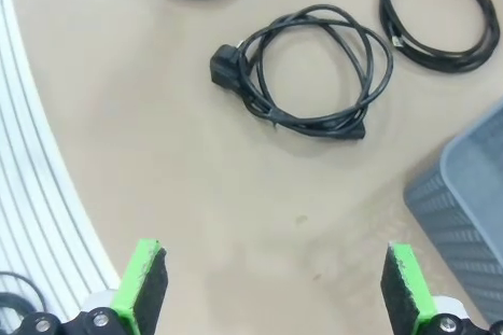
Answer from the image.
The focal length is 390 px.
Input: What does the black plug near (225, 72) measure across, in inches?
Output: around 1.2 in
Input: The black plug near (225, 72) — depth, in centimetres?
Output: around 38.3 cm
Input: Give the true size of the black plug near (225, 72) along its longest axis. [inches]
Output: around 1.8 in
